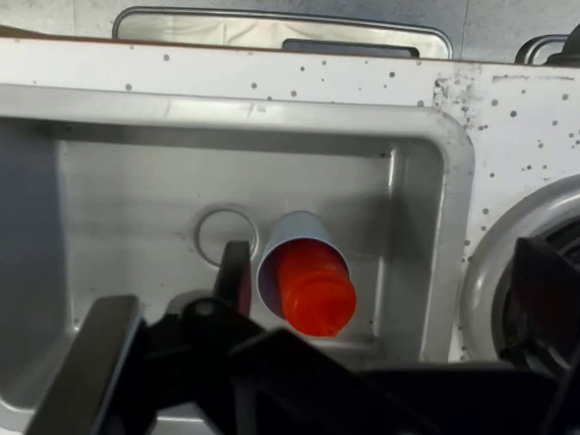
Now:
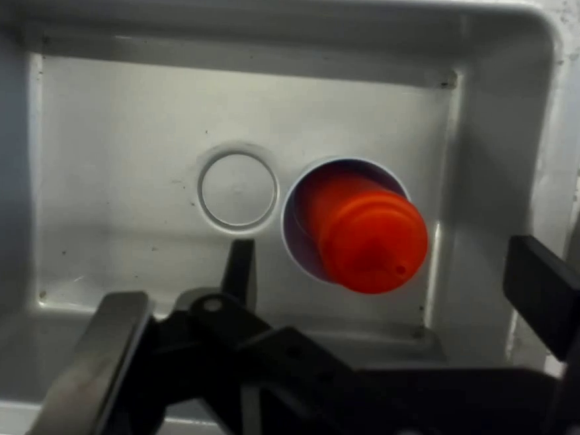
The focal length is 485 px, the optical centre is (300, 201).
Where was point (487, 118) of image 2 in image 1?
[411, 189]
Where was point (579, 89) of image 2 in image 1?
[462, 188]
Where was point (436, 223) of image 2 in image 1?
[379, 258]
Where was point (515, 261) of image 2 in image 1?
on the gripper
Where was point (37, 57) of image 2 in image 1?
[63, 143]
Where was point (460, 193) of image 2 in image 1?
[395, 238]
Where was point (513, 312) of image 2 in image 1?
[422, 338]
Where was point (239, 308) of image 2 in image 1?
on the gripper
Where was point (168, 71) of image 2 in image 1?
[167, 150]
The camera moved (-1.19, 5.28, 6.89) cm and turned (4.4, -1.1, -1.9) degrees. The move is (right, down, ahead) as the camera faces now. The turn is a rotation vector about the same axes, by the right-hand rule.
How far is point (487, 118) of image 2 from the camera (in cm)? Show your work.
Match in image 1: (411, 189)
Lens distortion: small
Without the rotation = (411, 189) rotated by (-4.4, 1.1, 1.9) degrees = (421, 230)
Shift in y = 230 - 118 = 112 px
Pixels from centre = 230 - 201 = 29 px
Depth = (focal length * move down - pixels from centre * move ahead) / shift = (485 * 5.28 - 29 * 6.89) / 112 = (2560.8 - 199.81) / 112 = 2360.99 / 112 = 21.1 cm
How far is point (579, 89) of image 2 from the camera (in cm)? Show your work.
Match in image 1: (462, 188)
Lens distortion: small
Without the rotation = (462, 188) rotated by (-4.4, 1.1, 1.9) degrees = (472, 231)
Shift in y = 231 - 89 = 142 px
Pixels from centre = 231 - 201 = 30 px
Depth = (focal length * move down - pixels from centre * move ahead) / shift = (485 * 5.28 - 30 * 6.89) / 142 = (2560.8 - 206.7) / 142 = 2354.1 / 142 = 16.6 cm
